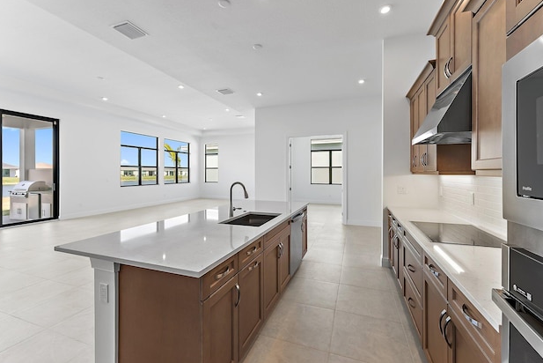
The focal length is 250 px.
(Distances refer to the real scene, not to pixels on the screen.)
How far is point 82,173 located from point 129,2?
232 inches

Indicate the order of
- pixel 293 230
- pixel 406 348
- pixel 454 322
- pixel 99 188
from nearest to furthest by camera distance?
pixel 454 322 → pixel 406 348 → pixel 293 230 → pixel 99 188

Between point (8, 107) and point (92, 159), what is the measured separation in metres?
2.12

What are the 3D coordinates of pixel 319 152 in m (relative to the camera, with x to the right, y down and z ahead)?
(1.95, -1.16, 10.13)

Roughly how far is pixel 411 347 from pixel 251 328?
4.05 ft

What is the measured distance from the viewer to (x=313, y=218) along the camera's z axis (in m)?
7.00

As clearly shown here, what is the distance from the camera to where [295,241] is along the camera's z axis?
3037 millimetres

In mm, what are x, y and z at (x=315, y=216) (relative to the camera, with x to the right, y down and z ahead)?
(1290, 1020, 7396)

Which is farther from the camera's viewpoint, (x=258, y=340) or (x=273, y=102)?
(x=273, y=102)

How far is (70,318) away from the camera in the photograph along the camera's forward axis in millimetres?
2278

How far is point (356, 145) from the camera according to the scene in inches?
248

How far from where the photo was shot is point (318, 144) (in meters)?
10.1

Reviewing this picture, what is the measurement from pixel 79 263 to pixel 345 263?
12.5 feet

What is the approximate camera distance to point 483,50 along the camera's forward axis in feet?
4.41

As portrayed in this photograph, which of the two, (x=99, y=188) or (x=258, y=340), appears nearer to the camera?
(x=258, y=340)

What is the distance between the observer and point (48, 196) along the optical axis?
628 cm

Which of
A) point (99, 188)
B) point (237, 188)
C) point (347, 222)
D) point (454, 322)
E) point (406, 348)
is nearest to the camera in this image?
point (454, 322)

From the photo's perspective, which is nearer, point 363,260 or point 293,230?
point 293,230

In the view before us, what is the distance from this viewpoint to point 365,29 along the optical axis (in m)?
3.31

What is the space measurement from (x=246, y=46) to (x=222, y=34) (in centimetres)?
45

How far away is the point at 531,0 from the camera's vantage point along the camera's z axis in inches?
25.0

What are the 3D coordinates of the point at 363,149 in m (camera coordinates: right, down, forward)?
(2.27, -0.80, 6.24)

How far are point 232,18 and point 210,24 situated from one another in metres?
0.32
